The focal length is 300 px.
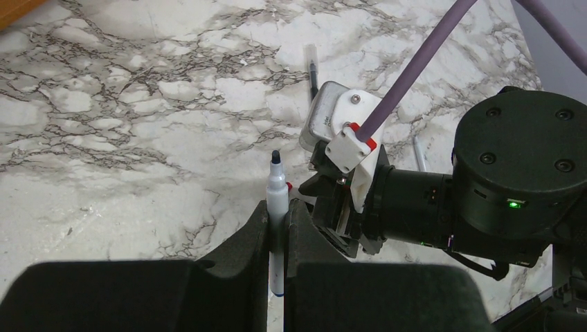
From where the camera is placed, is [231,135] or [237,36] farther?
[237,36]

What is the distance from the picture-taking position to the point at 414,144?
16.96 inches

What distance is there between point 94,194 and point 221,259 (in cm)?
24.4

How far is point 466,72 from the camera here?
1.722 ft

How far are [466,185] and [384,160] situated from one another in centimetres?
10.2

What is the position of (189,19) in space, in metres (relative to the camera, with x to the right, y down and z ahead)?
(-0.120, -0.169, 0.335)

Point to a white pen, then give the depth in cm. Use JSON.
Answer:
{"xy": [277, 190], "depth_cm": 11.6}

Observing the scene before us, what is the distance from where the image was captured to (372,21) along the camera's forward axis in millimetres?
456

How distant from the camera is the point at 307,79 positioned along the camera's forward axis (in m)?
0.38

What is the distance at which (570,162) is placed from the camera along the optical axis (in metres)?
0.12

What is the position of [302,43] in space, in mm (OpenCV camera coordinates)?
(9, -165, 392)

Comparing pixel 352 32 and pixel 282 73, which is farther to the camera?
pixel 352 32

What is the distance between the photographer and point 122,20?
1.001 feet

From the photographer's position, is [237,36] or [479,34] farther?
[479,34]

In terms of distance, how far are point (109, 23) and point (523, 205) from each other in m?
0.37

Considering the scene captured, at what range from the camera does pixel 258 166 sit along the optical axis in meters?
0.33

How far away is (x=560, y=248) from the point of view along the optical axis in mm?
183

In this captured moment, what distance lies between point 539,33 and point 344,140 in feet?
2.43
